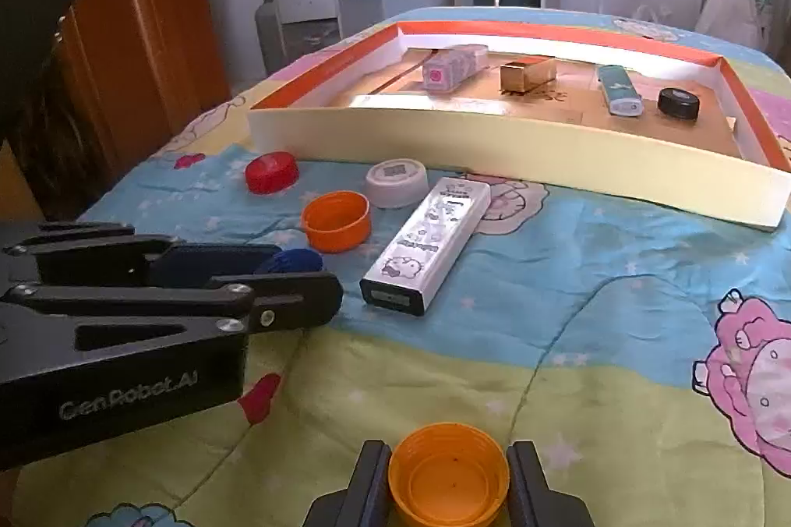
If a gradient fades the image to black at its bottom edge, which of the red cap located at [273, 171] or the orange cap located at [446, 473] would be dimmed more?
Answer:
the orange cap
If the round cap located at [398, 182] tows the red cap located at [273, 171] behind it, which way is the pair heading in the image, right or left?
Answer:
right
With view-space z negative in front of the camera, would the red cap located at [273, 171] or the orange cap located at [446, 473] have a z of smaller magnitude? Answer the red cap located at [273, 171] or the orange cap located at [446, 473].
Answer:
the orange cap
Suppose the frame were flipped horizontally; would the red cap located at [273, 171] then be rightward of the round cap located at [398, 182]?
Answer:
yes
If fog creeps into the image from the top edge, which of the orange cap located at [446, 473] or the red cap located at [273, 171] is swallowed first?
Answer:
the red cap
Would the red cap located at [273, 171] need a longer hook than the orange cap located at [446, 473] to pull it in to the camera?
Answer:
yes
